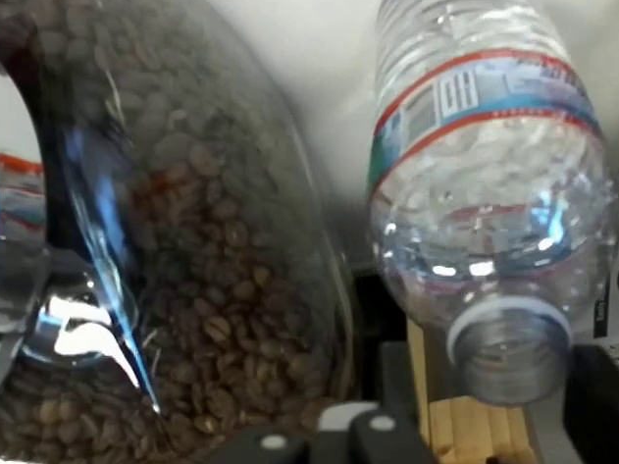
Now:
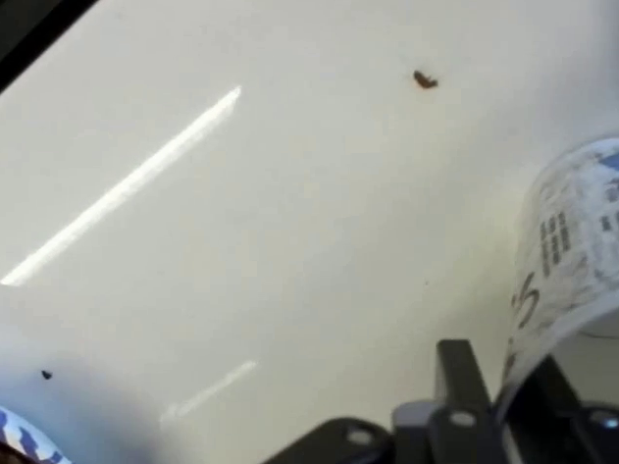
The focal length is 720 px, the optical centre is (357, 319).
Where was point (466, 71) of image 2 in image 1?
out of view
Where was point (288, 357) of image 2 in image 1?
out of view
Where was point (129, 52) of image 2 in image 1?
out of view
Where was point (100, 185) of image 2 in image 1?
out of view
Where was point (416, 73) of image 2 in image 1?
out of view
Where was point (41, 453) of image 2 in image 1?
out of view
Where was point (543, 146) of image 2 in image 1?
out of view
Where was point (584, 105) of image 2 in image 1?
out of view
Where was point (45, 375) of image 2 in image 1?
out of view
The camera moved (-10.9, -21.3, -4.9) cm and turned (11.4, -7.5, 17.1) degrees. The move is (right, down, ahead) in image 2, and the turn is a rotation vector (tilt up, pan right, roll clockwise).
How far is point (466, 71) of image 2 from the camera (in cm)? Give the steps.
In image 1: out of view, so can't triangulate
Estimated depth ~ 21.6 cm
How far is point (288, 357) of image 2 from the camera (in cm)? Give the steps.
In image 1: out of view, so can't triangulate
Estimated depth ~ 27.3 cm
